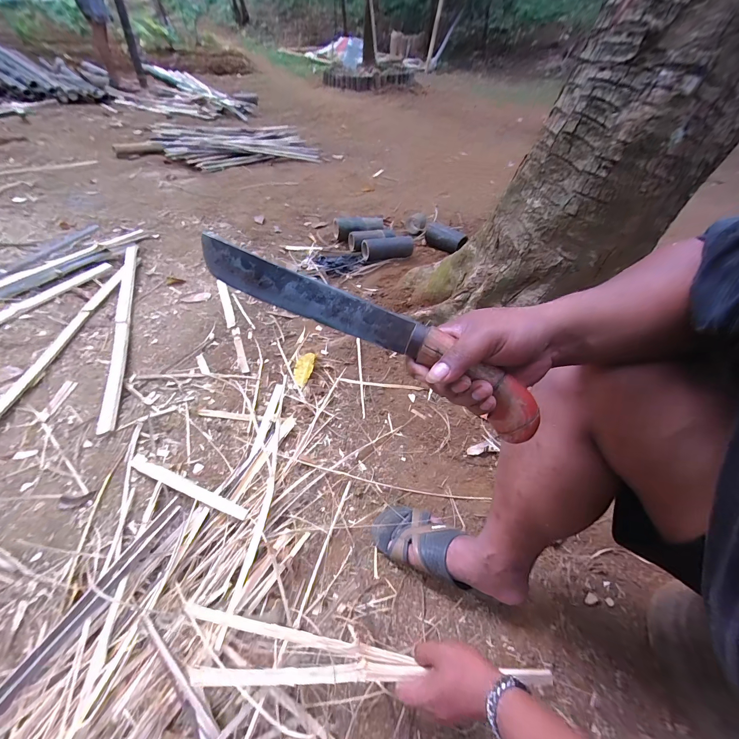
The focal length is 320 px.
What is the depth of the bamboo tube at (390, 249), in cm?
157.7
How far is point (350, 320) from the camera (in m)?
0.280
